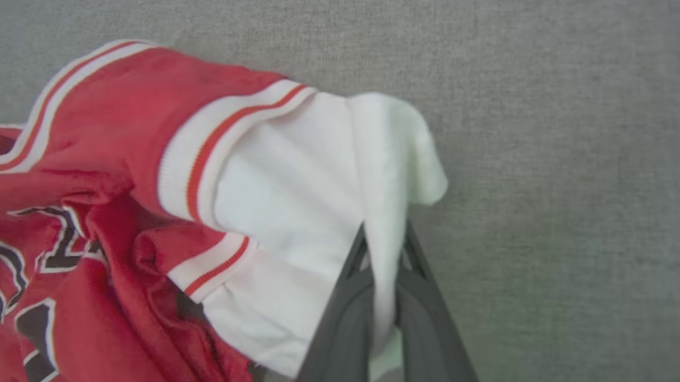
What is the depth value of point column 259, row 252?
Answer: 129 millimeters
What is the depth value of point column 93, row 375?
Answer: 121 millimeters
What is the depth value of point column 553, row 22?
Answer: 130 millimeters
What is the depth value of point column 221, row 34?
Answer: 180 millimeters
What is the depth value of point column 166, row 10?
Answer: 197 millimeters
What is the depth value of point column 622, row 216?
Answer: 110 millimeters
